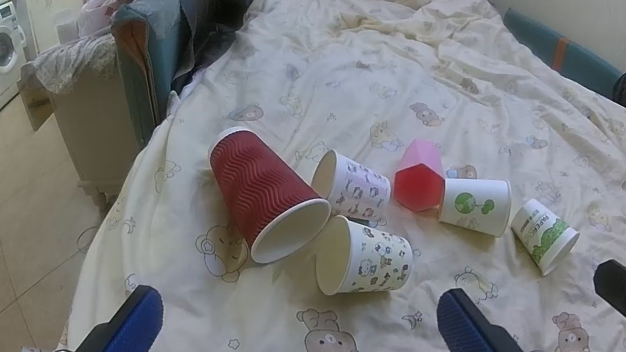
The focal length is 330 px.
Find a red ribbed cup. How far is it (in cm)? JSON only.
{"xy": [267, 195], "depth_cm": 28.0}
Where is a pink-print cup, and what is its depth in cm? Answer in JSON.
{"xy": [351, 185], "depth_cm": 32.3}
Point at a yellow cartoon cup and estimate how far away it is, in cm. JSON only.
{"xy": [365, 258], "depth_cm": 25.8}
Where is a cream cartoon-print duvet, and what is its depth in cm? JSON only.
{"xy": [402, 97], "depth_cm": 59.6}
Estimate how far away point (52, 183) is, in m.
1.09
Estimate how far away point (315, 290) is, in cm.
29.6
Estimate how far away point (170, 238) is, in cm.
28.8
